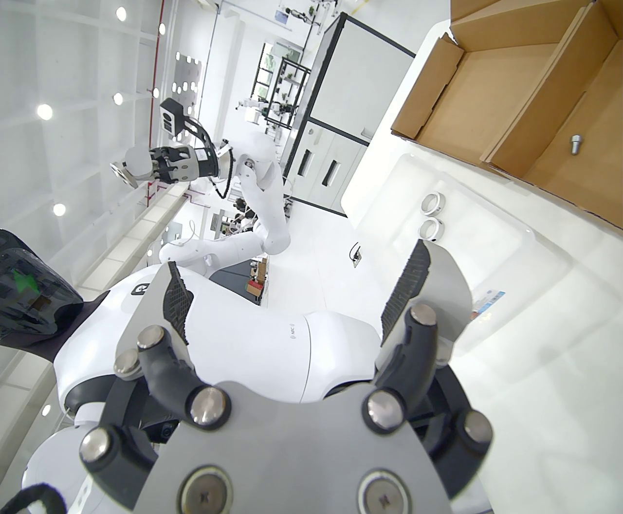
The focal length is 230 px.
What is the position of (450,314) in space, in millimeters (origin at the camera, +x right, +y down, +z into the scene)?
(52, 23, 77)

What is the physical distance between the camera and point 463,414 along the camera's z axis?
0.208 feet

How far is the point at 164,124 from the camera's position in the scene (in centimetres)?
47.0

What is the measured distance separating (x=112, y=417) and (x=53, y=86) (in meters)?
6.01

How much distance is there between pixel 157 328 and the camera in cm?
7.7

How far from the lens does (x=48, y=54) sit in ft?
10.94

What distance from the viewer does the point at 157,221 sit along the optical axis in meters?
6.45

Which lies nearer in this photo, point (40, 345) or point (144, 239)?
point (40, 345)

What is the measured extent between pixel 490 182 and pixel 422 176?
167mm

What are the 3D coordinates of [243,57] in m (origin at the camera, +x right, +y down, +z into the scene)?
(-1.330, -4.740, 5.648)

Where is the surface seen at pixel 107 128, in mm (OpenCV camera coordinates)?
(-4071, -2572, 4903)

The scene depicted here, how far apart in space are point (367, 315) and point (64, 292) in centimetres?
169.6

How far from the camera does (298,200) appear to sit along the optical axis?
1.15 m

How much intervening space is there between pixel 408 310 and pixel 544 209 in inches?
13.69

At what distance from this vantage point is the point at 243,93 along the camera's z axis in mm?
6038

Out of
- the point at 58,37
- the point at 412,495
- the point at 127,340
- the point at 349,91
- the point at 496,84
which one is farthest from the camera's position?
the point at 58,37

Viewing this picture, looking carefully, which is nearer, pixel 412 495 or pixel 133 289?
pixel 412 495

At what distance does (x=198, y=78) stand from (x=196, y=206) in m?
3.33

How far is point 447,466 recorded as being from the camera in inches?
2.15

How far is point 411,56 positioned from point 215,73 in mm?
6680

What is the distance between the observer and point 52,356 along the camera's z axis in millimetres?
404

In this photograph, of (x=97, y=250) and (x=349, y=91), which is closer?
(x=349, y=91)

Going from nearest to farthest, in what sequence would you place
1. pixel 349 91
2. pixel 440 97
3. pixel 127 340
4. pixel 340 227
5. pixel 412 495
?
pixel 412 495 < pixel 127 340 < pixel 440 97 < pixel 349 91 < pixel 340 227
